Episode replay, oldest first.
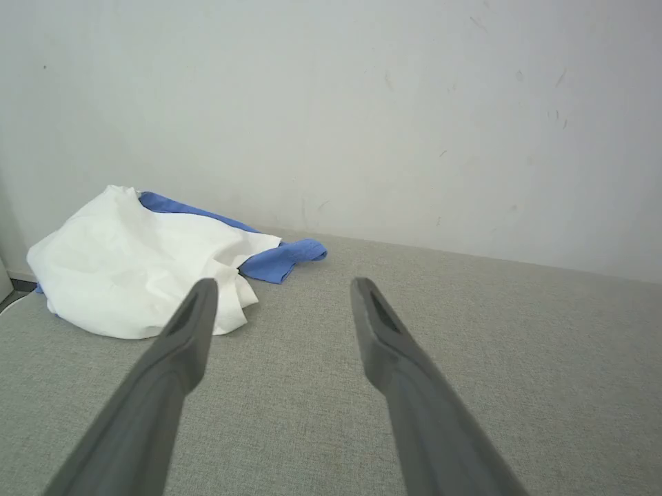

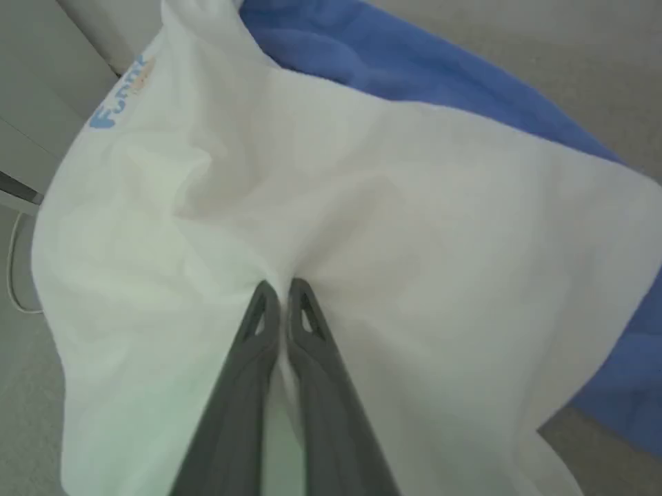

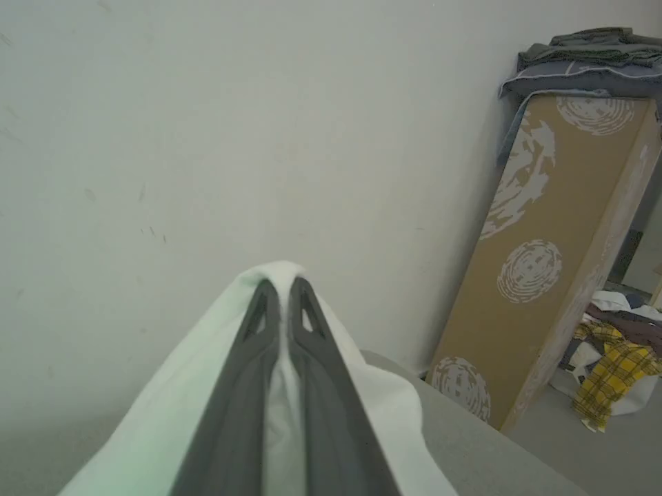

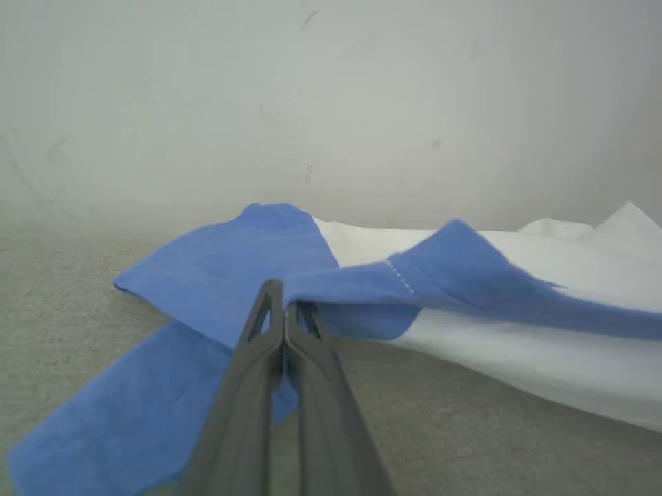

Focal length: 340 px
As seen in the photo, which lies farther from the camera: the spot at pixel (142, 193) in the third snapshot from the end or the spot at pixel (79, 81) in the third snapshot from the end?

the spot at pixel (79, 81) in the third snapshot from the end

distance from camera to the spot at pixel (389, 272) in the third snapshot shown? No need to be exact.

around 90 cm

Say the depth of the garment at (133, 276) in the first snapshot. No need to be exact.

around 31 cm

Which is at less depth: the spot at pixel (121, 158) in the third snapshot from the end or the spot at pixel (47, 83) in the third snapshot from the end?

the spot at pixel (121, 158) in the third snapshot from the end

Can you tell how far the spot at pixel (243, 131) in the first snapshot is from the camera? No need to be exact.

around 62 cm

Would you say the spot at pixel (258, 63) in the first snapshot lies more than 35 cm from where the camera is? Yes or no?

yes

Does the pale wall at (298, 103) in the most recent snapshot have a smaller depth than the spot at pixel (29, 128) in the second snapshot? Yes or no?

yes

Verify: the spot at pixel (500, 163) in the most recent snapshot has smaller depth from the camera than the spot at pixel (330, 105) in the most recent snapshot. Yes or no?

no

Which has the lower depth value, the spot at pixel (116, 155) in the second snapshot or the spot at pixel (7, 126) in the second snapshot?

the spot at pixel (116, 155) in the second snapshot

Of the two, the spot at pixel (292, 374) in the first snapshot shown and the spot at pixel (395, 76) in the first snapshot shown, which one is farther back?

the spot at pixel (395, 76) in the first snapshot shown

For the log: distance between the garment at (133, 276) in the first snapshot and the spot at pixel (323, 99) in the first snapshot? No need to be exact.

around 43 cm

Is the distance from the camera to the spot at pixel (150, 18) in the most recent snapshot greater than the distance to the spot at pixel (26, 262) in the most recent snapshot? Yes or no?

yes

